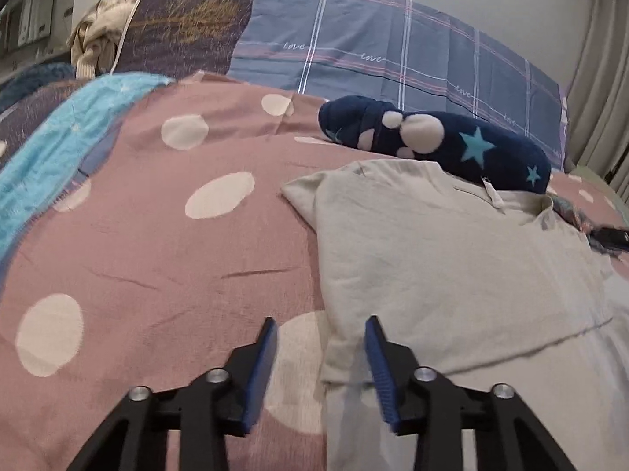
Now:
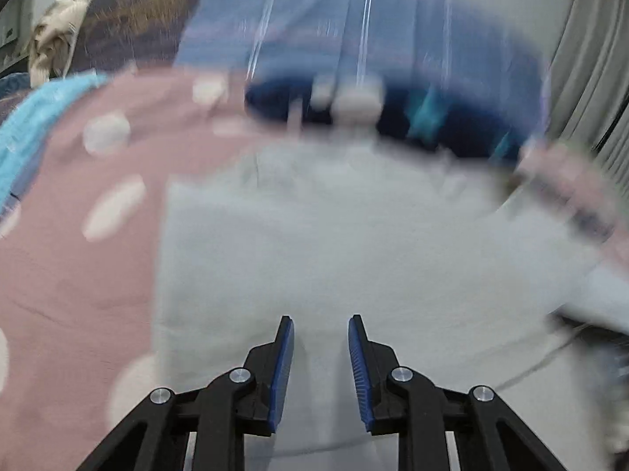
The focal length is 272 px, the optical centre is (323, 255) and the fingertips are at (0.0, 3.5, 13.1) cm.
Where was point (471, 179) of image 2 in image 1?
[512, 195]
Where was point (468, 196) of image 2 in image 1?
[512, 208]
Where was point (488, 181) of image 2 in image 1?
[525, 198]
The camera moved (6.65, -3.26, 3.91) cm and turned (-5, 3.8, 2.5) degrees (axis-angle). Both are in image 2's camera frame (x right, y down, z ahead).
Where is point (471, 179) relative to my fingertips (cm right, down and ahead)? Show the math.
Same point in image 1: (512, 195)
Lens distortion: too large to triangulate
Depth ~ 26.1 cm
Right of the camera ~ 16.4 cm
Down from the camera ~ -8.5 cm
Offset = (right, down, depth) - fingertips = (16.4, -8.5, 26.1) - (0.0, 3.5, 13.1) = (16.4, -12.0, 13.0) cm
Between the fingers? no
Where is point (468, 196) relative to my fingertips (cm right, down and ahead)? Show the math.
Same point in image 1: (512, 208)
Lens distortion: too large to triangulate
Depth ~ 25.1 cm
Right of the camera ~ 15.3 cm
Down from the camera ~ -6.2 cm
Offset = (right, down, depth) - fingertips = (15.3, -6.2, 25.1) - (0.0, 3.5, 13.1) = (15.3, -9.7, 12.0) cm
Between the fingers? no
